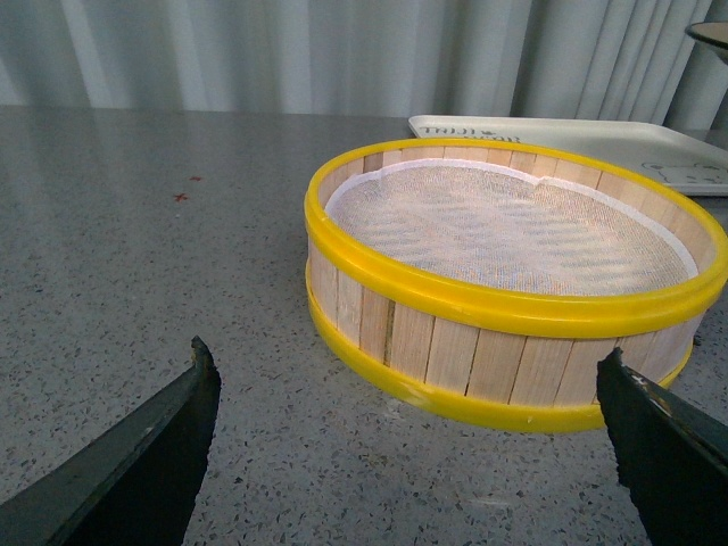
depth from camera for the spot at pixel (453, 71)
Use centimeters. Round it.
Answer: 70
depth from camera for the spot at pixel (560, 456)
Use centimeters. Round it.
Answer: 19
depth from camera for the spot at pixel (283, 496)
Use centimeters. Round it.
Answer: 17
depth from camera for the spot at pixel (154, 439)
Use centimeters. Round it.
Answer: 7
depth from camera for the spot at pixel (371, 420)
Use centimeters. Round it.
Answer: 20
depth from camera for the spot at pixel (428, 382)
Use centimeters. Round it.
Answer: 20
